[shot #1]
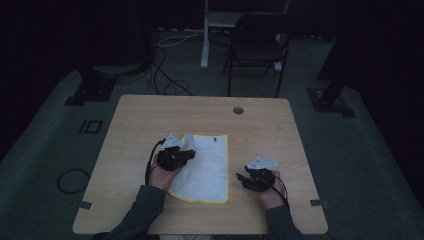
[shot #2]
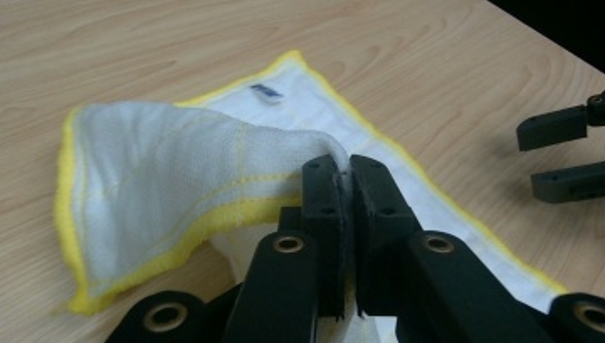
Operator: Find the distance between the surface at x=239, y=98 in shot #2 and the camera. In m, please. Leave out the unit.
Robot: 0.253
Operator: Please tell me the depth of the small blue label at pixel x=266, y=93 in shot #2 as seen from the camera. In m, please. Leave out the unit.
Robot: 0.260
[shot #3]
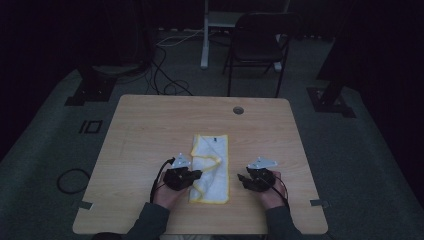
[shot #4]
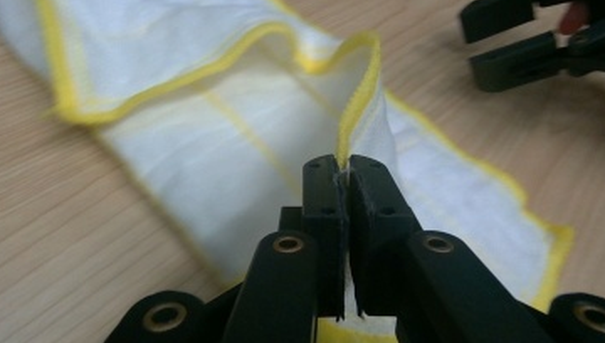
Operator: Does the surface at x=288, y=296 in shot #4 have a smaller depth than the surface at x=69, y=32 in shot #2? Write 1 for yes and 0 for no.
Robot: 1
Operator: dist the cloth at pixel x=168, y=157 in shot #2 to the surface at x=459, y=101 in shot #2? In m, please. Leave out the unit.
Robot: 0.247
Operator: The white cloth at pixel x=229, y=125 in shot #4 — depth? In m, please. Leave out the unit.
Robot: 0.162
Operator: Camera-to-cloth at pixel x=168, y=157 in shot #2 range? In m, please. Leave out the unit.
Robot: 0.151
